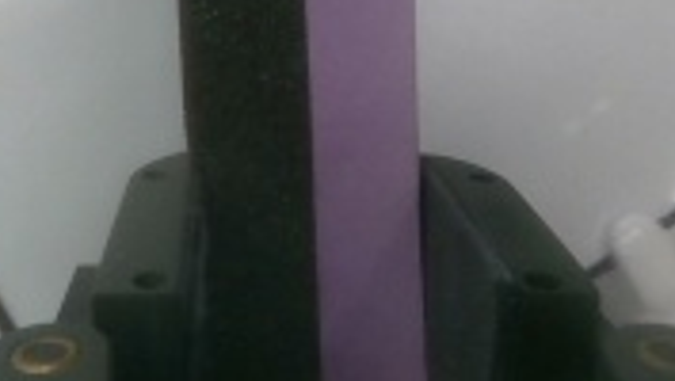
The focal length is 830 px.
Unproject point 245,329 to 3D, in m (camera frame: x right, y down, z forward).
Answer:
(-0.010, 0.015, 0.087)

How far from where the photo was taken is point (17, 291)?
0.155 m

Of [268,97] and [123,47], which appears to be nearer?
[268,97]

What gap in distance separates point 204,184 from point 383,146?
0.019 metres

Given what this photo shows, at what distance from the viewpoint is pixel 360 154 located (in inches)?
3.45

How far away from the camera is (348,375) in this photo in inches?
3.54

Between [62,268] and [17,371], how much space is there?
0.326ft

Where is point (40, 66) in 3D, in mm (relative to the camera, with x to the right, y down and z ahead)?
(-58, -24, 156)

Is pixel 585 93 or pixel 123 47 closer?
pixel 123 47

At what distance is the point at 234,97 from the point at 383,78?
0.016 metres

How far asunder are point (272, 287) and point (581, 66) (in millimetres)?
124

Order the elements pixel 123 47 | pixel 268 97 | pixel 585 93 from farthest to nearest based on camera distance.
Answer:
pixel 585 93 → pixel 123 47 → pixel 268 97

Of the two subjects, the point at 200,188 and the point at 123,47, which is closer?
the point at 200,188

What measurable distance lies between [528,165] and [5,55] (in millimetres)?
112

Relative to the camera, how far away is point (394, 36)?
0.087 m

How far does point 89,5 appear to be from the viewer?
0.158 metres

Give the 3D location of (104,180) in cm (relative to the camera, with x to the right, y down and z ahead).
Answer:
(-4.6, -0.2, 16.0)

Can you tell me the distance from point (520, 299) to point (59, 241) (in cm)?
11.0

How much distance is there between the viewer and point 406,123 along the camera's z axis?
0.293 feet

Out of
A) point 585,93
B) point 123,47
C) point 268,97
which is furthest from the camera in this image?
point 585,93

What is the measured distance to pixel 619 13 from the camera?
19.2 cm

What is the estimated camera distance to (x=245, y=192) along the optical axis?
8.6cm

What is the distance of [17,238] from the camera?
155mm
